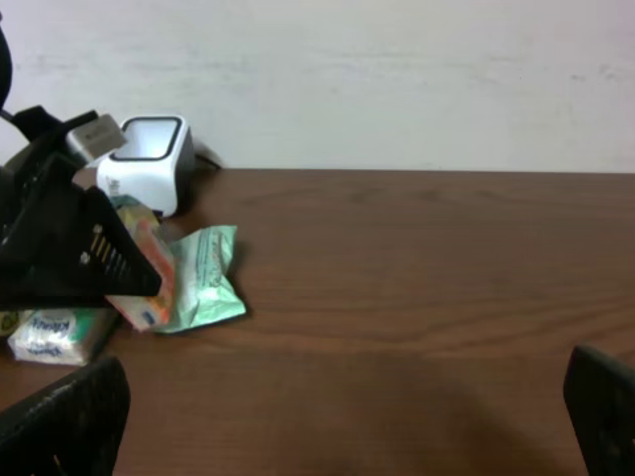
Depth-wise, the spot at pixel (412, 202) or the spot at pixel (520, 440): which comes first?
The spot at pixel (520, 440).
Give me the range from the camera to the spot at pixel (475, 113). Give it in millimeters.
549 millimetres.
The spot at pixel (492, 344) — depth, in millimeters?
317 millimetres.
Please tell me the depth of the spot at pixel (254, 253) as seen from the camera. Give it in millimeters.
434 millimetres.
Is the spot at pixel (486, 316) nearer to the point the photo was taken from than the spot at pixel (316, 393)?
No.
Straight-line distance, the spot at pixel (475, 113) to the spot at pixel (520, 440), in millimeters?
421 millimetres.
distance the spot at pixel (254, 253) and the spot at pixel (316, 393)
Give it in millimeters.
182 millimetres.
